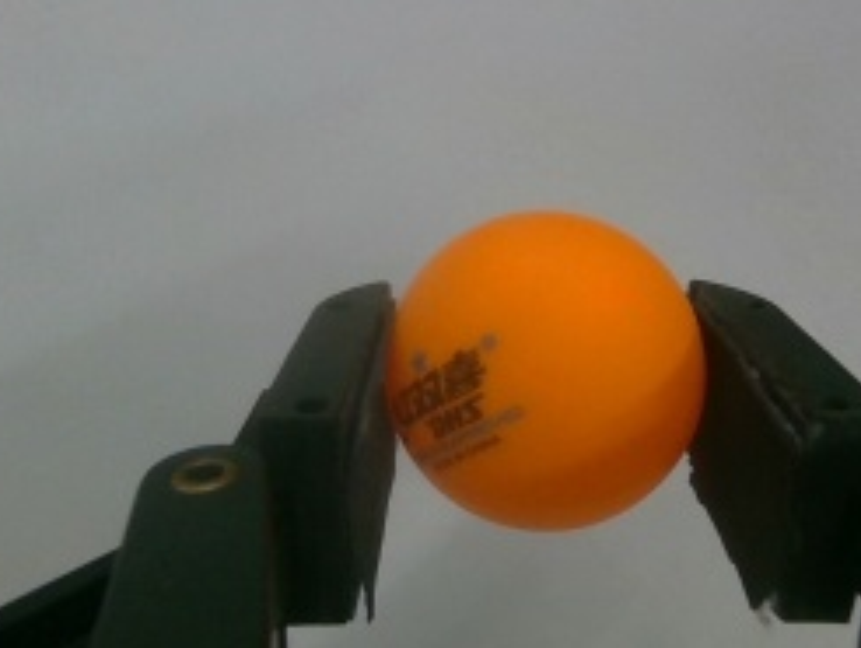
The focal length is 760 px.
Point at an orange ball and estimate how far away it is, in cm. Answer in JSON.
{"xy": [544, 355], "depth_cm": 7.1}
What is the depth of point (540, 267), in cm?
7.4
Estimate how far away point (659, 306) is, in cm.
7.6
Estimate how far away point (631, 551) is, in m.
0.192
